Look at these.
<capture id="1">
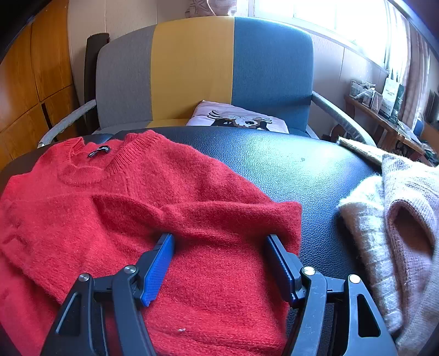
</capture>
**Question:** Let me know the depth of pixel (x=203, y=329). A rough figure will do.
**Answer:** It's about 6 cm away.

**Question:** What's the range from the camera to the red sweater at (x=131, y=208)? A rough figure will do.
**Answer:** 11 cm, roughly.

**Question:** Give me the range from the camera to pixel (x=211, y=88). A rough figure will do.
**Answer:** I'd estimate 64 cm.

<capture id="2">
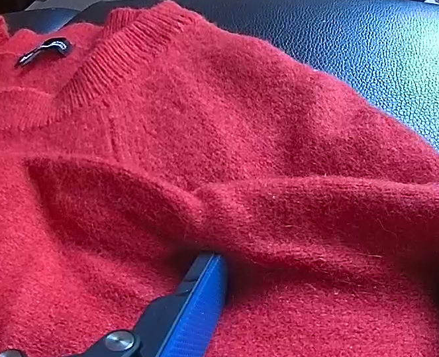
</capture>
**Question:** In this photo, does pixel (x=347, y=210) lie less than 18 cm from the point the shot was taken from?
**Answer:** Yes

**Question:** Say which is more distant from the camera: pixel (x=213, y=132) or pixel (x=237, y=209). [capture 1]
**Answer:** Pixel (x=213, y=132) is the farther one.

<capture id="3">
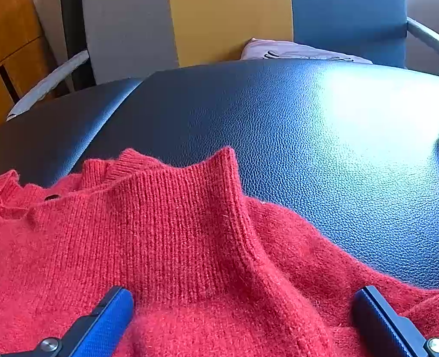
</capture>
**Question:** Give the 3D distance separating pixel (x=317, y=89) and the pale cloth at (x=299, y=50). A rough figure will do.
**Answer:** Looks like 48 cm.

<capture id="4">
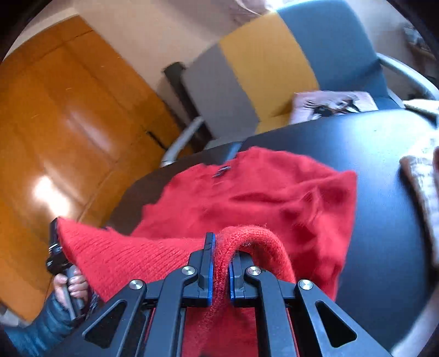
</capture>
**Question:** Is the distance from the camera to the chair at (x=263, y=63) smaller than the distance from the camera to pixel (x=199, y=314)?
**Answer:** No

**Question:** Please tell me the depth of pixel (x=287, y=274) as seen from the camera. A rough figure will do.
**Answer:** Somewhere near 9 cm.

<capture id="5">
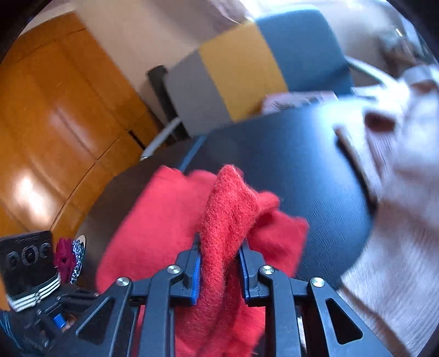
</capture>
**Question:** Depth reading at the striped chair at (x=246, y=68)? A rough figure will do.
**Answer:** Roughly 63 cm from the viewpoint.

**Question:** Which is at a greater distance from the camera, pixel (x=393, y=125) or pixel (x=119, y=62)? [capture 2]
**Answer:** Pixel (x=119, y=62) is deeper.

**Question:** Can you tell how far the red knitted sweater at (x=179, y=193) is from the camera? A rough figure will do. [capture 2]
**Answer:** About 12 cm from the camera.

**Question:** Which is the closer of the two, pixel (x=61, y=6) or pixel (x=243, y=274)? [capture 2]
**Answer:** Pixel (x=243, y=274) is closest.

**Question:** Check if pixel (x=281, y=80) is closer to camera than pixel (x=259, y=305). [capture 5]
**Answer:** No

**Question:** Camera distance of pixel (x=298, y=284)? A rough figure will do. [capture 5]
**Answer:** I'd say 7 cm.

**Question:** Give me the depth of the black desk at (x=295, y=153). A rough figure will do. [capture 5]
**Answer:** It's about 24 cm away.

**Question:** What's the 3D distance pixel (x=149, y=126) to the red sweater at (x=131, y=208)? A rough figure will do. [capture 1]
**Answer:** 71 cm or so.

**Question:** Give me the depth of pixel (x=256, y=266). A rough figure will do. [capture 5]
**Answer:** The depth is 8 cm.

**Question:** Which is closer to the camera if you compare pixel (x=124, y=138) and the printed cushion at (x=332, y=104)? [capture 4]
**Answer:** The printed cushion at (x=332, y=104) is the nearer one.

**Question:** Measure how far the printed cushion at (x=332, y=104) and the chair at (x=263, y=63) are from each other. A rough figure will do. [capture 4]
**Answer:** Straight line: 37 cm.

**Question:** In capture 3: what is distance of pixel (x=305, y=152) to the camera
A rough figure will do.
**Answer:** Its depth is about 17 cm.

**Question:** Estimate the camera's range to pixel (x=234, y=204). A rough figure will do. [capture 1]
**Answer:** 11 cm or so.

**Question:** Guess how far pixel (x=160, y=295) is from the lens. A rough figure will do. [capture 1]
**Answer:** 8 cm, roughly.

